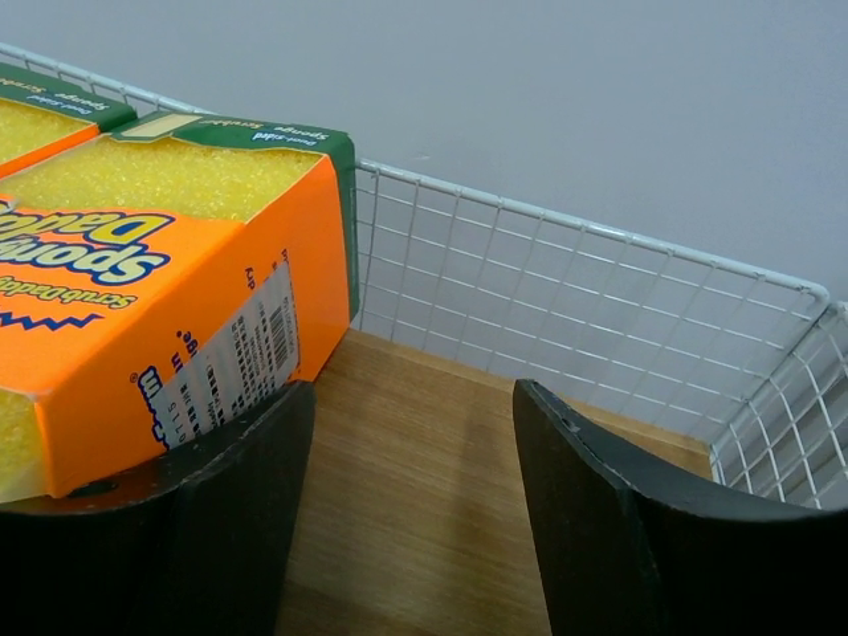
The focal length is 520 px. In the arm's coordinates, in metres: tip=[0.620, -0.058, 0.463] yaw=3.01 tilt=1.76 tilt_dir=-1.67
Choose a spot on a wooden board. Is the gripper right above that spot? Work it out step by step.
Wooden board: pixel (414, 542)
Where the gripper would land: (396, 451)
Error right in the picture ≈ 0.007 m
Error up in the picture ≈ -0.028 m
Picture right, in the arm's axes = (cos(yaw), sin(yaw)) = (cos(3.01), sin(3.01)) = (-0.991, 0.131)
Picture up, in the arm's axes = (-sin(yaw), cos(yaw)) = (-0.131, -0.991)
Move = error right × picture right + error up × picture up = 0.007 × (-0.991, 0.131) + (-0.028) × (-0.131, -0.991) = (-0.003, 0.029) m
Goal = tip + move = (0.620, -0.058) + (-0.003, 0.029) = (0.617, -0.029) m
Distance to move = √((-0.003)² + 0.029²) = 0.029 m
Lined up (within 0.02 m)? 0.029 ≥ 0.02, so no
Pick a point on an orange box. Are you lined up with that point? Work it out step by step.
Orange box: pixel (60, 115)
Where the gripper would land: (396, 451)
Error right in the picture ≈ -0.112 m
Error up in the picture ≈ 0.054 m
Picture right, in the arm's axes = (cos(yaw), sin(yaw)) = (cos(3.01), sin(3.01)) = (-0.991, 0.131)
Picture up, in the arm's axes = (-sin(yaw), cos(yaw)) = (-0.131, -0.991)
Move = error right × picture right + error up × picture up = -0.112 × (-0.991, 0.131) + 0.054 × (-0.131, -0.991) = (0.104, -0.068) m
Goal = tip + move = (0.620, -0.058) + (0.104, -0.068) = (0.724, -0.126) m
Distance to move = √(0.104² + (-0.068)²) = 0.124 m
Lined up (within 0.02 m)? 0.124 ≥ 0.02, so no
